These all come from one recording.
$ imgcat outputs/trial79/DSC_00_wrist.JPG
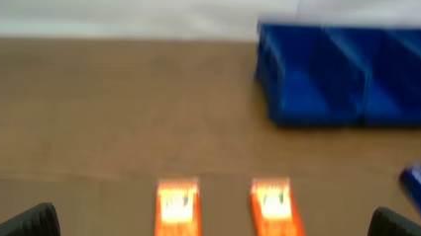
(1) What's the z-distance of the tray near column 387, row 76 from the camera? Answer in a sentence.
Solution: From the look of it, the tray near column 387, row 76 is 45 cm from the camera.
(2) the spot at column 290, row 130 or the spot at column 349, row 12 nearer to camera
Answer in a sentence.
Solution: Checking the spot at column 290, row 130 against the spot at column 349, row 12, the one with less depth is the spot at column 290, row 130.
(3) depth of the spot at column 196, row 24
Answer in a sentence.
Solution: The spot at column 196, row 24 appears at a camera distance of 57 cm.
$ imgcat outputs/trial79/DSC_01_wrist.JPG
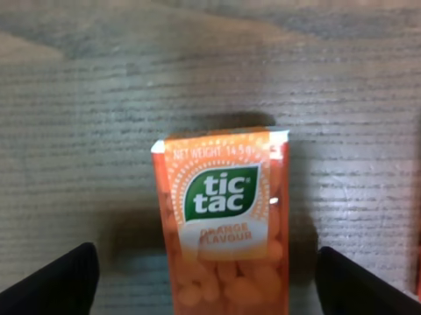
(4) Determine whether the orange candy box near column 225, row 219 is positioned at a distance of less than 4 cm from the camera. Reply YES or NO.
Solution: NO
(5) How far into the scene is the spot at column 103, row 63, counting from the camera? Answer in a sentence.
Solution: The scene depth at the spot at column 103, row 63 is 9 cm.
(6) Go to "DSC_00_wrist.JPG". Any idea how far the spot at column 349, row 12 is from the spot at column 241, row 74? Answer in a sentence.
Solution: Measured point to point, the spot at column 349, row 12 and the spot at column 241, row 74 are 25 cm apart.
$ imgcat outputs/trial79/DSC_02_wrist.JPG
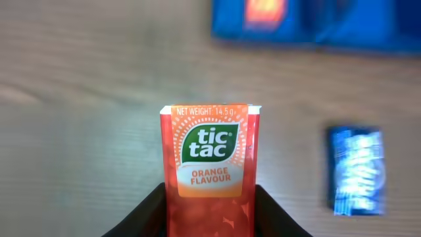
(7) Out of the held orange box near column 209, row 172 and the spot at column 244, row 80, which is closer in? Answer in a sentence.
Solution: The nearer to the camera, of the held orange box near column 209, row 172 and the spot at column 244, row 80, is the held orange box near column 209, row 172.
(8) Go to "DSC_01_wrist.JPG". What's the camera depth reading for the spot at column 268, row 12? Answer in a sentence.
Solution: The camera is separated from the spot at column 268, row 12 by 8 cm.
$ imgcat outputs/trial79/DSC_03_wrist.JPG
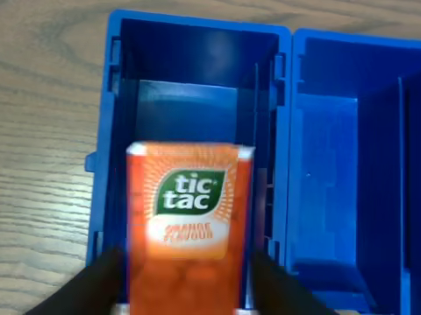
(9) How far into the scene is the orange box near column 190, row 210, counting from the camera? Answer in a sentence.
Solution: The distance from the camera to the orange box near column 190, row 210 is 8 cm.
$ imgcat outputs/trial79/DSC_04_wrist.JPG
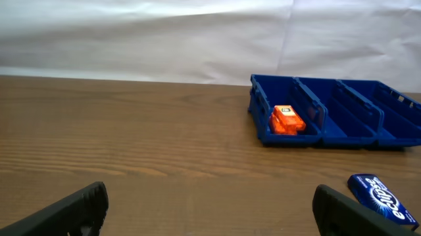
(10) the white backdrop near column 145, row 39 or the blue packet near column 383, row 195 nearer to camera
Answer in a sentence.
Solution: In this photo, of the white backdrop near column 145, row 39 and the blue packet near column 383, row 195, the one closer to the camera is the blue packet.
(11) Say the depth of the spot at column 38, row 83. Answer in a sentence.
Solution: The spot at column 38, row 83 sits 55 cm from the camera.
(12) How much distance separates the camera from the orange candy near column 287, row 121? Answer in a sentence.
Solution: Looking through the camera, the orange candy near column 287, row 121 is about 38 cm away.
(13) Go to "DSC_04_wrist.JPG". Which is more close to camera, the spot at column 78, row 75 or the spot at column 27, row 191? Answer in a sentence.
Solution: Of the spot at column 78, row 75 and the spot at column 27, row 191, the lower depth value goes to the spot at column 27, row 191.
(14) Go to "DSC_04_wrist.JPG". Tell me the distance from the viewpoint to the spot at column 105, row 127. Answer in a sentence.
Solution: The camera is separated from the spot at column 105, row 127 by 41 cm.
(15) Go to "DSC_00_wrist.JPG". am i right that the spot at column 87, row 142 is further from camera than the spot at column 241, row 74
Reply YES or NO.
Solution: NO
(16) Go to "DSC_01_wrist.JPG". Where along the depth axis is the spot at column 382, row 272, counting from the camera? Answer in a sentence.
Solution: Relative to the camera, the spot at column 382, row 272 sits at a depth of 10 cm.
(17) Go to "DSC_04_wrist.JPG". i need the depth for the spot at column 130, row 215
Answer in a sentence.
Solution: In camera coordinates, the spot at column 130, row 215 has a depth of 26 cm.
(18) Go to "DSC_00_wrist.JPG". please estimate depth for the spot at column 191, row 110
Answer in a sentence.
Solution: The spot at column 191, row 110 sits 41 cm from the camera.
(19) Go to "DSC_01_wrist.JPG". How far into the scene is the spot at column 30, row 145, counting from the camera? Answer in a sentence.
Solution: The camera is separated from the spot at column 30, row 145 by 9 cm.
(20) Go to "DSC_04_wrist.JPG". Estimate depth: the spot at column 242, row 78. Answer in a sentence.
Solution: The spot at column 242, row 78 lies at roughly 59 cm from the camera.
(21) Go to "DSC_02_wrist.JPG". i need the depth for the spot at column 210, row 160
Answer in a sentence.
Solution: The scene depth at the spot at column 210, row 160 is 8 cm.
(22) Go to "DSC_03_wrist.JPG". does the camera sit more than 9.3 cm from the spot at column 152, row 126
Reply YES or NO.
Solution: YES
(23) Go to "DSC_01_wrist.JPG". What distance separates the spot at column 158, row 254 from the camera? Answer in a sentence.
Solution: The z-distance from the camera to the spot at column 158, row 254 is 10 cm.
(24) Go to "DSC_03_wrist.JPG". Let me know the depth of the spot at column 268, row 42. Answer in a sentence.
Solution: The camera's distance to the spot at column 268, row 42 comes out to 16 cm.
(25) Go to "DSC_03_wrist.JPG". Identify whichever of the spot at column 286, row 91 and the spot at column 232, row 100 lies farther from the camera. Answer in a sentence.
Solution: Between the spot at column 286, row 91 and the spot at column 232, row 100, the object deeper in the scene is the spot at column 232, row 100.
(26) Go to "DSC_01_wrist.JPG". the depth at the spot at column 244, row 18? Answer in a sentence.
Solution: The distance between the lens and the spot at column 244, row 18 is 8 cm.
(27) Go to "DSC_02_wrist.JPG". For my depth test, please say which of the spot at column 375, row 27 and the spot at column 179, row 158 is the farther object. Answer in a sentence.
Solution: Of the two, the spot at column 375, row 27 and the spot at column 179, row 158, the farther is the spot at column 375, row 27.
